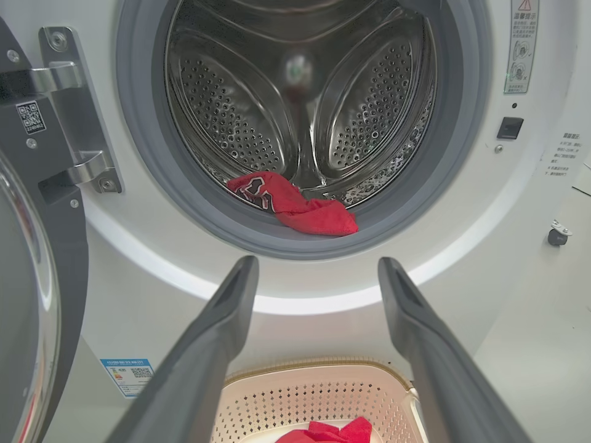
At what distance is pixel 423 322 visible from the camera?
69mm

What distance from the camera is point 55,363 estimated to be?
164 mm

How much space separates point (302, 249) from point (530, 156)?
258 millimetres

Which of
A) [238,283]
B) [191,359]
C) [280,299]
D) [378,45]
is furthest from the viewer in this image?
[378,45]

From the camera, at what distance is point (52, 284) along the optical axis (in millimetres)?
155

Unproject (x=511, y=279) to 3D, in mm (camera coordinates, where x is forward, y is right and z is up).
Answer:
(359, 283, -75)

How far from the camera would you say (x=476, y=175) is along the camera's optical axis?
0.985ft

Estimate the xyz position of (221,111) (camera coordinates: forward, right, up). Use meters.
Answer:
(0.614, -0.143, 0.215)

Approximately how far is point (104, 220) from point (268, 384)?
290 mm

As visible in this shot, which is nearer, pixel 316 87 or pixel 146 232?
pixel 146 232

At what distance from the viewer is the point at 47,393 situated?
0.16 m

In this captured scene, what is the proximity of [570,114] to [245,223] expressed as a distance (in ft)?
1.10

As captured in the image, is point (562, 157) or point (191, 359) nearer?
point (191, 359)

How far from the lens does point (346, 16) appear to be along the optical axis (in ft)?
1.64

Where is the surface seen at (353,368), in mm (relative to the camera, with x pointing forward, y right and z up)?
(404, 81, -209)

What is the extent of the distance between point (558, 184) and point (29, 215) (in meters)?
0.42

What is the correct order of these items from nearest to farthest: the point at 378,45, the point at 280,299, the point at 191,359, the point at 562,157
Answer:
the point at 191,359 < the point at 562,157 < the point at 280,299 < the point at 378,45

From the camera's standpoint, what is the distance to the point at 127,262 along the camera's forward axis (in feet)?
1.06

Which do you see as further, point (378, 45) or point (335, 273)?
point (378, 45)

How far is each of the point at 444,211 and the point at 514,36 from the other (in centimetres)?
17.1

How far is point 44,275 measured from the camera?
0.15 meters

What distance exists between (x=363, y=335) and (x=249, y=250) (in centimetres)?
20.4

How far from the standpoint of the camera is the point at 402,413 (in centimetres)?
37.3
